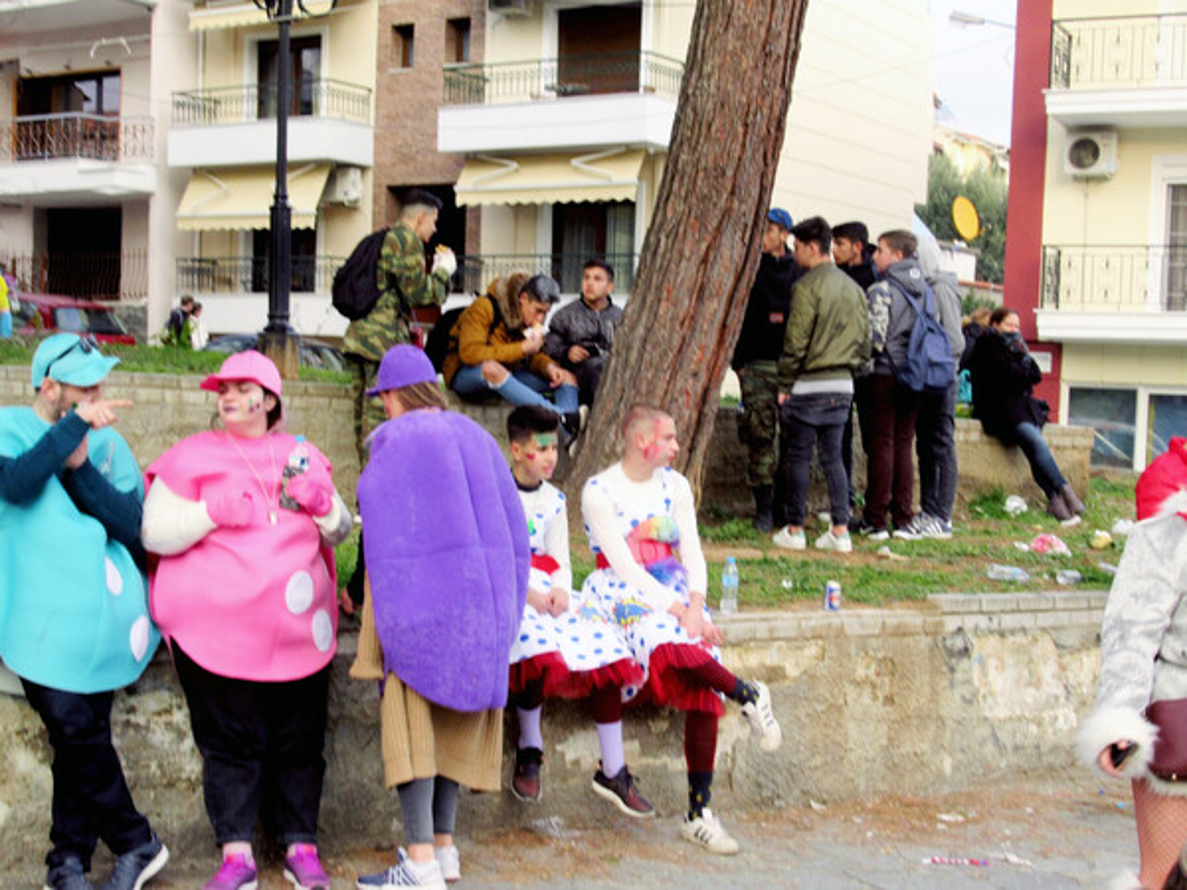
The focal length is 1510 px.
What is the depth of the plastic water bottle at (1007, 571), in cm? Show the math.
Edge pixels: (985, 571), (1029, 576)
Physical size ≈ 26.6 cm
Apparent size = √((1029 − 985)² + (576 − 571)²) = 44 px
Depth = focal length × physical size / apparent size = 1510 × 26.6 / 44 = 912.9 cm
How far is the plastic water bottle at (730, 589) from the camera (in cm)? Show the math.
Edge pixels: (730, 556), (728, 615)
Physical size ≈ 27.7 cm
Apparent size = √((730 − 728)² + (615 − 556)²) = 59 px
Depth = focal length × physical size / apparent size = 1510 × 27.7 / 59 = 708.9 cm
